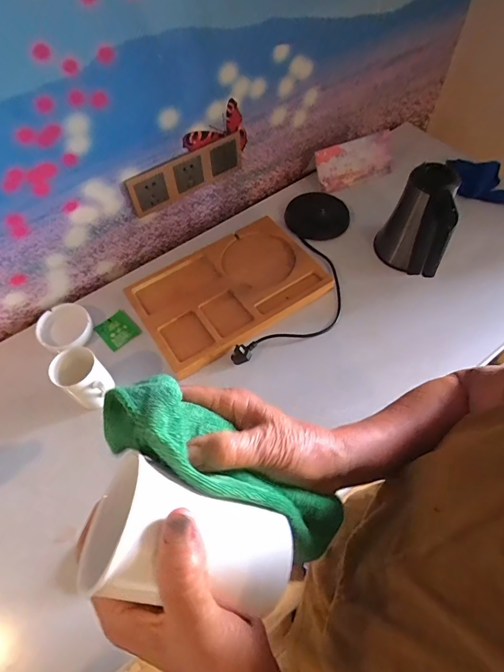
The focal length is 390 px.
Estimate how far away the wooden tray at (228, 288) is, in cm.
77.0
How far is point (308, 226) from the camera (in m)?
0.701
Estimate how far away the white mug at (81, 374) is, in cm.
61.7
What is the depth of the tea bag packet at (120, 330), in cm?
74.9
